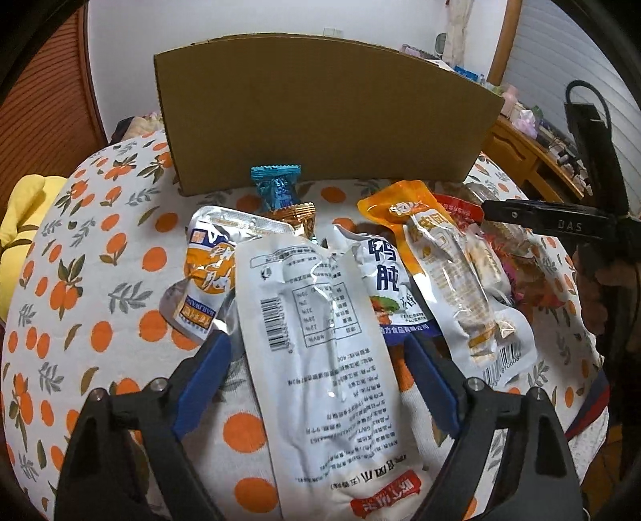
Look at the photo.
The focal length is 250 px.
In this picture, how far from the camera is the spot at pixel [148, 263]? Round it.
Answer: The camera is 0.14 m from the spot at pixel [148, 263].
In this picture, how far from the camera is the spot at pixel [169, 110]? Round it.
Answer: The camera is 0.12 m from the spot at pixel [169, 110].
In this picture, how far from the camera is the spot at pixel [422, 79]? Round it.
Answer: The camera is 0.13 m from the spot at pixel [422, 79].
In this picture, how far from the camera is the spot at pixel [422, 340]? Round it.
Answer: The camera is 0.10 m from the spot at pixel [422, 340].
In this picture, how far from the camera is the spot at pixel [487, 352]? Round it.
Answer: The camera is 0.11 m from the spot at pixel [487, 352].
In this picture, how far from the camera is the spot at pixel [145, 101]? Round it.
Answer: The camera is 1.25 m from the spot at pixel [145, 101].
